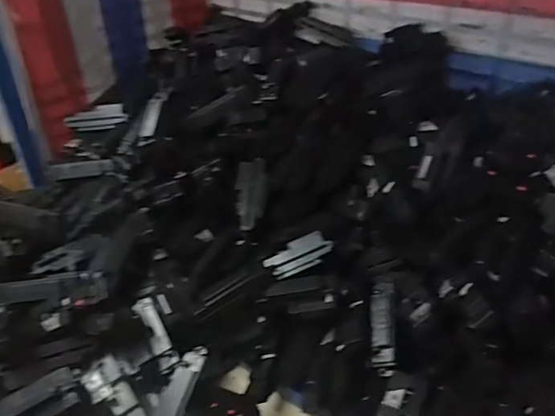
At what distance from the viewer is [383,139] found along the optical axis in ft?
1.989

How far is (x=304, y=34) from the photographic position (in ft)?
2.388

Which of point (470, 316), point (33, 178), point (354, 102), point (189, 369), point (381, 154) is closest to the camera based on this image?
point (470, 316)

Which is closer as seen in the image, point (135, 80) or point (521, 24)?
point (521, 24)

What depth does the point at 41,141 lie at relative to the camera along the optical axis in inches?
29.45

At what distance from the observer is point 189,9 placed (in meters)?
0.885

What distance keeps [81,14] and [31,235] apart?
0.358 m

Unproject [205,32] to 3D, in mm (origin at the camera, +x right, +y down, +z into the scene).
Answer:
(-118, -287, 798)

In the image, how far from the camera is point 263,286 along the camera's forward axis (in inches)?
21.20

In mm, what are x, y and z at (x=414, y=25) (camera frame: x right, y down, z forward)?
(185, -246, 661)

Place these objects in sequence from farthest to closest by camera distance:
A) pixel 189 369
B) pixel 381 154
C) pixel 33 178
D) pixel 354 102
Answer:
pixel 33 178 → pixel 354 102 → pixel 381 154 → pixel 189 369

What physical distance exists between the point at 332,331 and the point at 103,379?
247 millimetres

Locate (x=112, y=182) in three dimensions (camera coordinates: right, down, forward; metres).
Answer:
(-0.222, -0.034, 0.644)

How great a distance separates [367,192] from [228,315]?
0.694 feet

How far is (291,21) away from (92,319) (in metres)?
0.534

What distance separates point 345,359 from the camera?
0.481m

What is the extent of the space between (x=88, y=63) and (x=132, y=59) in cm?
7.0

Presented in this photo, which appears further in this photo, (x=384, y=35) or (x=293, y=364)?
(x=384, y=35)

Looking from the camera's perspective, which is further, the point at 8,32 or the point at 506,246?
the point at 8,32

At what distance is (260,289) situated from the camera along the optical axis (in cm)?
53.7

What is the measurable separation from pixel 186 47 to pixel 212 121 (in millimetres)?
216

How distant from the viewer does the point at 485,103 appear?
1.887 ft

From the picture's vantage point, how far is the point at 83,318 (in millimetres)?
485
